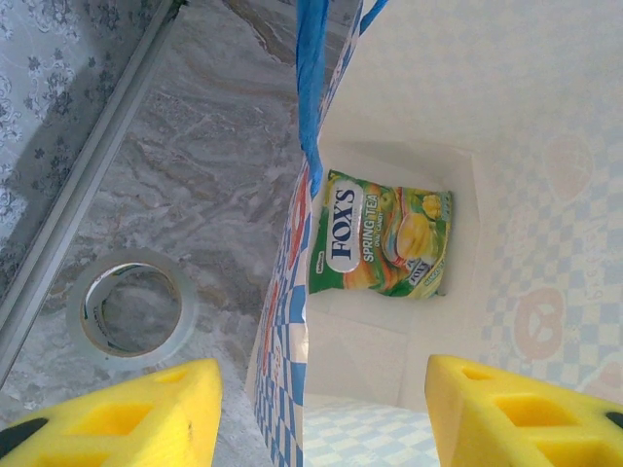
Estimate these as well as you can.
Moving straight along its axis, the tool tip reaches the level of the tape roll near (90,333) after 17.8 centimeters.
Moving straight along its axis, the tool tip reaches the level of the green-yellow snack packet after 28.6 centimeters.
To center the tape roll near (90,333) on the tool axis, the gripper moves 19.2 centimeters left and 13.9 centimeters down.
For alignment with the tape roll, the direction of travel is left.
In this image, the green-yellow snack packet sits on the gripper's right.
